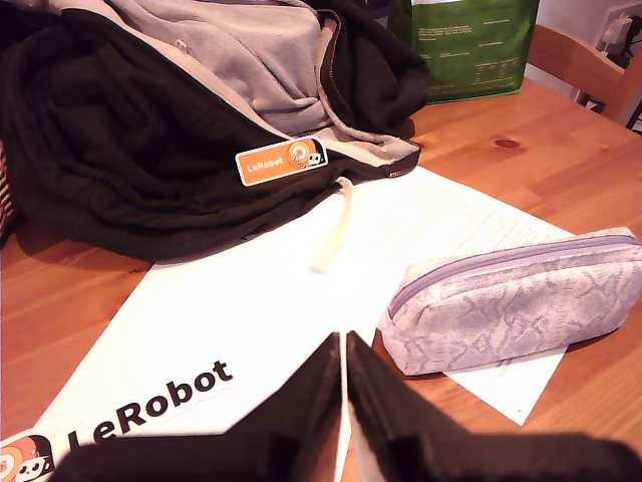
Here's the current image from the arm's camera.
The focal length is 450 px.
How far would I have to move to get from pixel 512,142 to the orange badge at 282,162 in a straight line? Reply in plain English.
It's about 27.9 centimeters.

Quick one: depth of the orange badge at 282,162? Reply in plain English.
It's roughly 49.6 centimeters from the lens.

Tell me the distance between pixel 566,85 and pixel 272,161. Reply in plain English.
Straight line: 49.2 centimeters.

What is the direct line distance between pixel 623,239 and pixel 444,96? Reply in plain English.
Estimated: 36.2 centimeters.

Need depth of pixel 512,142 from the camera. Reply in plain English.
Approximately 55.0 centimeters.

Camera-to-pixel 444,96 range? Reply in plain English.
About 61.3 centimeters.

Pixel 566,85 vs pixel 205,376, which is nearer the lens? Reply in plain English.
Pixel 205,376 is nearer.

